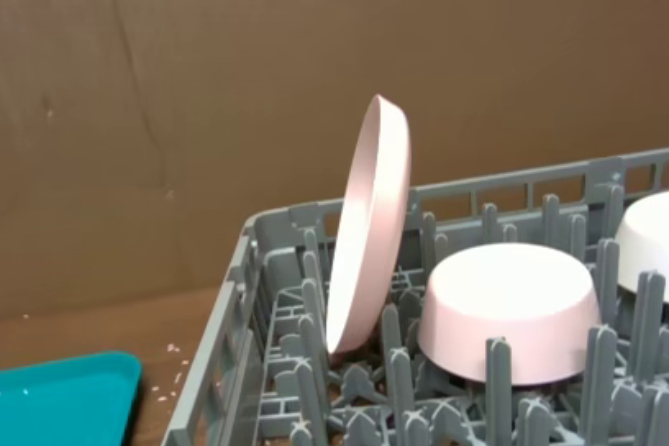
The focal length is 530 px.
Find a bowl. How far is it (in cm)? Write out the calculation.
Pixel: (509, 289)
Opposite edges: (423, 305), (599, 322)
Apparent size = sqrt((599 - 423)^2 + (322 - 305)^2) = 177 px
Physical size ≈ 10.2 cm
Depth = focal length * physical size / apparent size = 530 * 10.2 / 177 = 30.5 cm
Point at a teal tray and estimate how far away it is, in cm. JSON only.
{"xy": [41, 412], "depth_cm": 45.4}
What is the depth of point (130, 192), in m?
0.595
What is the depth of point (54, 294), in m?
0.653
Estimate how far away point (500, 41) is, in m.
0.526
